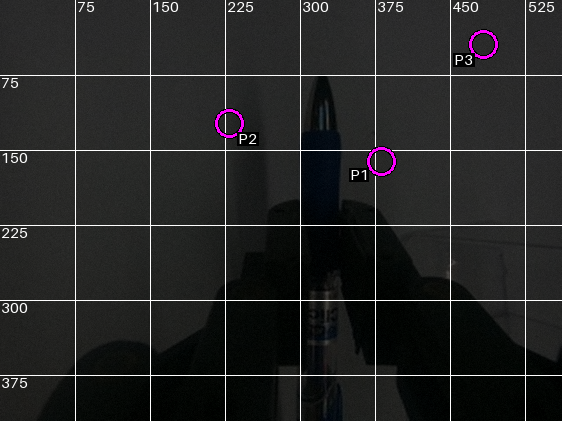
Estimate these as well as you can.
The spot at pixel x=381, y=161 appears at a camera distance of 14.8 centimeters.
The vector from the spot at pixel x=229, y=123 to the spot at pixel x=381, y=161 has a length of 6.1 centimeters.
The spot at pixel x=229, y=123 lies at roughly 12.8 centimeters from the camera.
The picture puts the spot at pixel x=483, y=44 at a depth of 16.7 centimeters.
